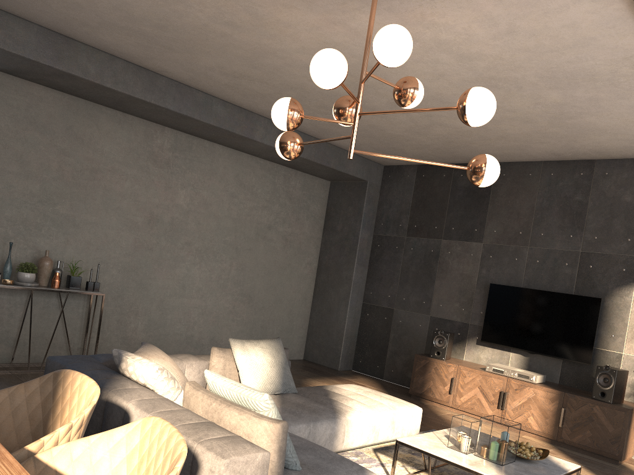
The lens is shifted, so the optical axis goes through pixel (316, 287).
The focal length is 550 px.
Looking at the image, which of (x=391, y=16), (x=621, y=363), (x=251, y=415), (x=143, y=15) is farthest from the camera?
(x=621, y=363)

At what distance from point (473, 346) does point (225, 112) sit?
13.3 feet

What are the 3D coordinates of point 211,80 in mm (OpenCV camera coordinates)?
(-1026, -2014, 5317)

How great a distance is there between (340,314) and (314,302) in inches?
21.6

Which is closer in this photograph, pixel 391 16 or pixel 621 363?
pixel 391 16

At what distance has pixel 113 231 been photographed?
5998 millimetres

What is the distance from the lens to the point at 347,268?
7.94 m

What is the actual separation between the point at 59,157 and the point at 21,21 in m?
1.36

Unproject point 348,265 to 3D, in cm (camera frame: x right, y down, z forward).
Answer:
(45, -32, 793)

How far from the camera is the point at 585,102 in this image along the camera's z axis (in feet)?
14.5

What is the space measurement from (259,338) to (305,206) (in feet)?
6.64

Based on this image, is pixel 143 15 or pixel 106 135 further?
pixel 106 135

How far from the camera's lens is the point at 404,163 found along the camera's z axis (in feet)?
25.2

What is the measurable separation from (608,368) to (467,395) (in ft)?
4.99

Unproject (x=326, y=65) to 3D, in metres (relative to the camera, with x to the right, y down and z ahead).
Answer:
(0.05, -1.06, 2.61)

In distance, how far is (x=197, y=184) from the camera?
6667 millimetres

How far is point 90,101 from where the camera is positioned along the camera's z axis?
18.5 feet

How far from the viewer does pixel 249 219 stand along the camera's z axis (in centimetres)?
731

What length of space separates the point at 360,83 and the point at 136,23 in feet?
7.00

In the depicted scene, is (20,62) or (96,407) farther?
(20,62)

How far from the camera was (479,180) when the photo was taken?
3145mm

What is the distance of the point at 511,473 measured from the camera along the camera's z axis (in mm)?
3411

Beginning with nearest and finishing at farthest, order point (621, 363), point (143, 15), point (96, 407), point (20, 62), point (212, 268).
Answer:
point (96, 407) < point (143, 15) < point (20, 62) < point (621, 363) < point (212, 268)
